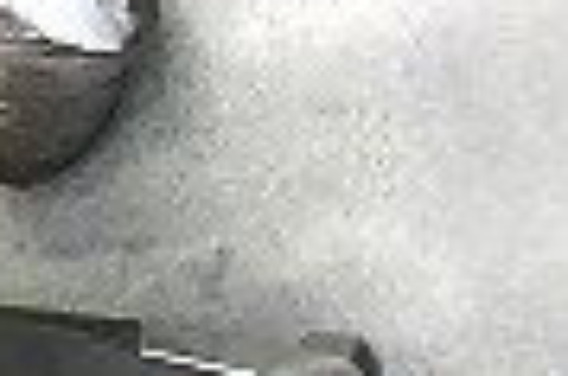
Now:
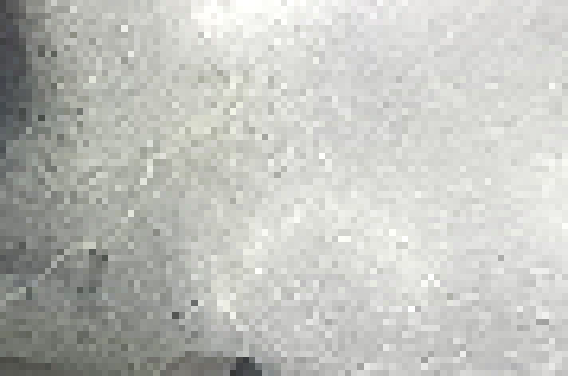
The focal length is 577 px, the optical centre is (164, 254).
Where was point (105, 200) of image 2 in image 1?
[232, 207]
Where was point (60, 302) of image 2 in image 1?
[188, 289]
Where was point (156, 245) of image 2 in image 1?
[277, 246]
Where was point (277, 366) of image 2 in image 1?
[381, 347]
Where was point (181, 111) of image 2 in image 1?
[303, 136]
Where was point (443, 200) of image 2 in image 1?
[529, 221]
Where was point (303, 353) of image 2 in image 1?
[403, 338]
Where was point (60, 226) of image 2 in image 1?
[190, 226]
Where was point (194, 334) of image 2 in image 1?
[308, 320]
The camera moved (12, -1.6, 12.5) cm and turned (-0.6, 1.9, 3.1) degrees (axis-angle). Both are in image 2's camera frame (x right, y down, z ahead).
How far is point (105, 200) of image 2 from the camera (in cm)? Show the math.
In image 1: (232, 207)
Lens distortion: small
Without the rotation = (232, 207) rotated by (0.6, -1.9, -3.1) degrees = (210, 198)
Shift in x = 210 - 105 = 105 px
Pixels from centre = 210 - 164 = 46 px
Depth = (focal length * move right - pixels from centre * move ahead) / shift = (577 * 12 - 46 * 12.5) / 105 = (6924 - 575) / 105 = 6349 / 105 = 60.5 cm
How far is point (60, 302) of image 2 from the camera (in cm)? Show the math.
In image 1: (188, 289)
Lens distortion: small
Without the rotation = (188, 289) rotated by (0.6, -1.9, -3.1) degrees = (171, 282)
Shift in x = 171 - 60 = 111 px
Pixels from centre = 171 - 164 = 7 px
Depth = (focal length * move right - pixels from centre * move ahead) / shift = (577 * 12 - 7 * 12.5) / 111 = (6924 - 87.5) / 111 = 6836.5 / 111 = 61.6 cm
